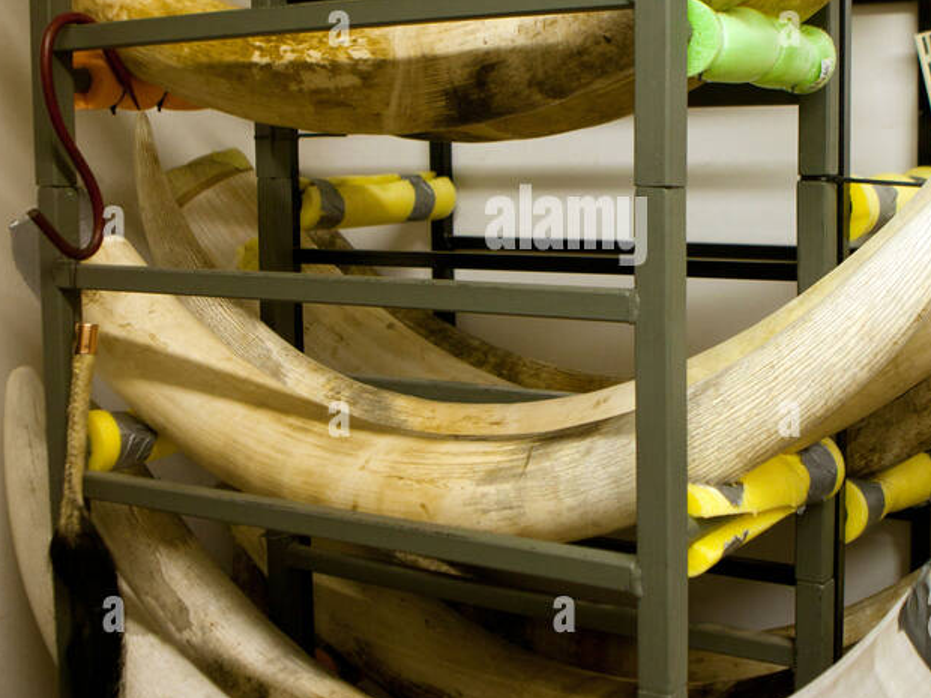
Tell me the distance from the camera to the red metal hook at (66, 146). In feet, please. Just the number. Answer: 6.0
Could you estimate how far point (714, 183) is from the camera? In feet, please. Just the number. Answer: 8.3
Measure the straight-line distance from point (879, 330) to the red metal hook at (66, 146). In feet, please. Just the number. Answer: 3.0
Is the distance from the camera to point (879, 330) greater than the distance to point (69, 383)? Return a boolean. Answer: False
